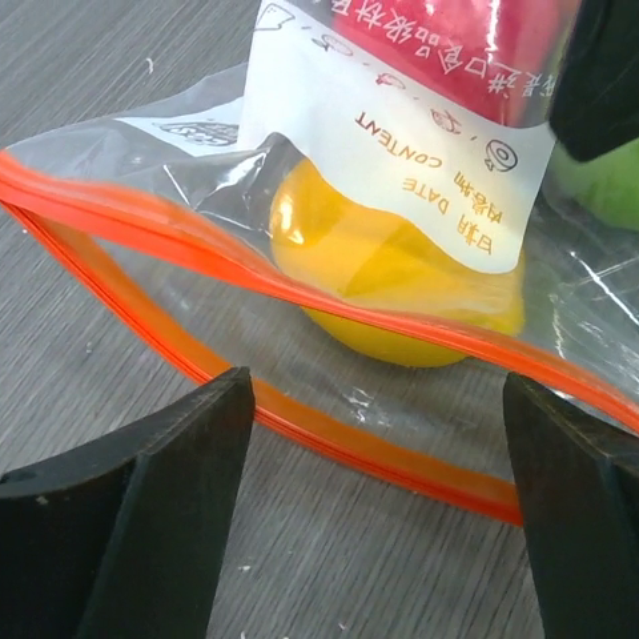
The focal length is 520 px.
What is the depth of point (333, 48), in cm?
13.5
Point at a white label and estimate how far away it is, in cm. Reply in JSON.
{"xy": [398, 147], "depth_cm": 13.0}
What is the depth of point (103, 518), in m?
0.070
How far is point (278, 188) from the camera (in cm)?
13.1
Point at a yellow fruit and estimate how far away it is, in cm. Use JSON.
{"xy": [360, 253], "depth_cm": 12.8}
